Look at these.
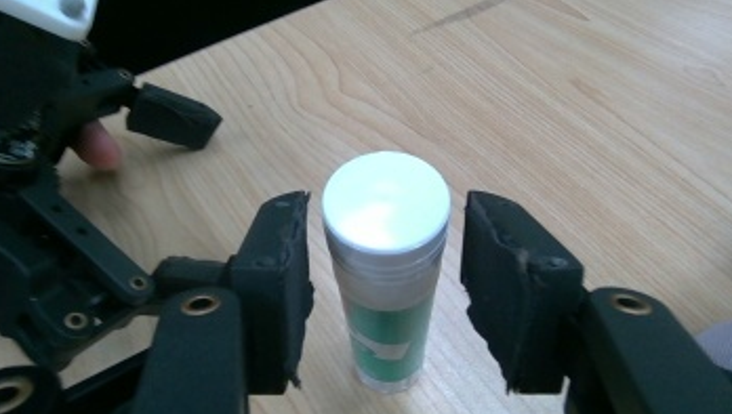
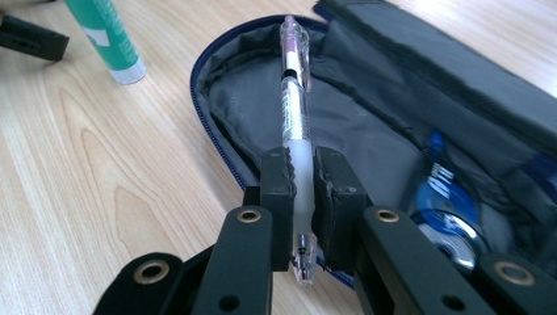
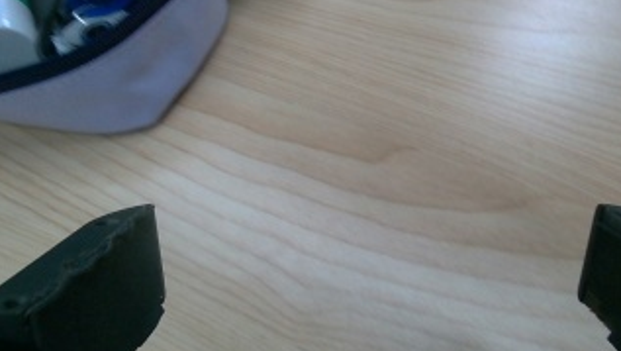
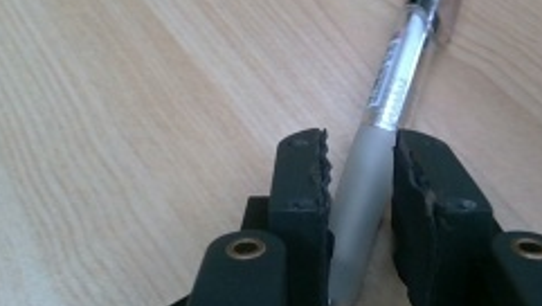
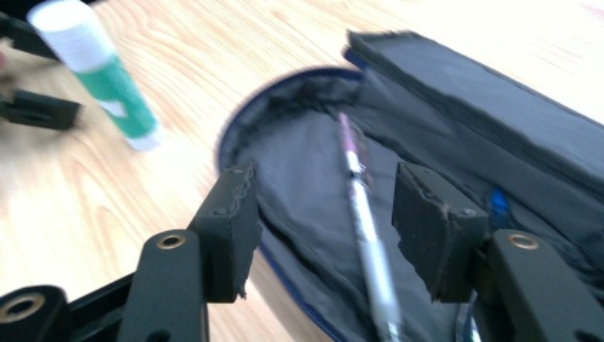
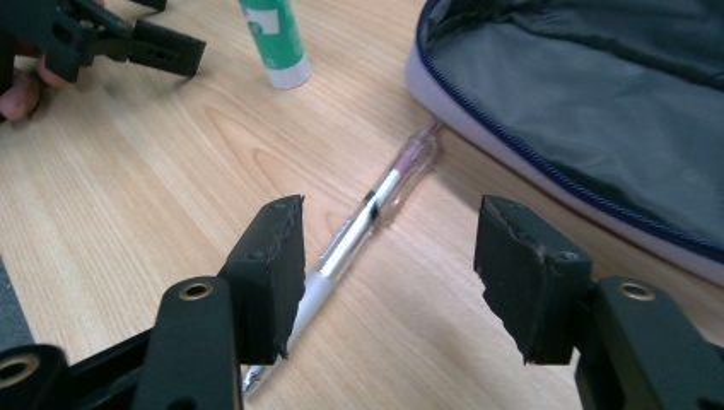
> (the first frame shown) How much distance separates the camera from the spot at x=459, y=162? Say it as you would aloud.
Twenty-two centimetres.
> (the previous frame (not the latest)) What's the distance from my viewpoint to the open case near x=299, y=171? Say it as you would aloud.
Nineteen centimetres.
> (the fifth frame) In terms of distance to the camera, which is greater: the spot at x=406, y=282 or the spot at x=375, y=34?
The spot at x=375, y=34.
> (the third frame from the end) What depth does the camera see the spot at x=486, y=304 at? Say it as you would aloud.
Seven centimetres.
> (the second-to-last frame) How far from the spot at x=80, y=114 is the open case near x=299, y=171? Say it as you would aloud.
Nineteen centimetres.
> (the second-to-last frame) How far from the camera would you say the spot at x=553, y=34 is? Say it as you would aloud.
Twenty-seven centimetres.
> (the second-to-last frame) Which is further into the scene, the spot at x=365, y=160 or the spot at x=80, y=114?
The spot at x=80, y=114.
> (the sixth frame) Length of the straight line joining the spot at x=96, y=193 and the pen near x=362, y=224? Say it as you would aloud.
Fifteen centimetres.
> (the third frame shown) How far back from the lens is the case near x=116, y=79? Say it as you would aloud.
Sixteen centimetres.
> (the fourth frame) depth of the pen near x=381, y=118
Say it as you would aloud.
Ten centimetres.
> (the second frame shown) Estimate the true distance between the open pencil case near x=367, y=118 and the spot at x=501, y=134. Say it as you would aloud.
Eight centimetres.
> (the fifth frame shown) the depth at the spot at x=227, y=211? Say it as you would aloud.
Seven centimetres.
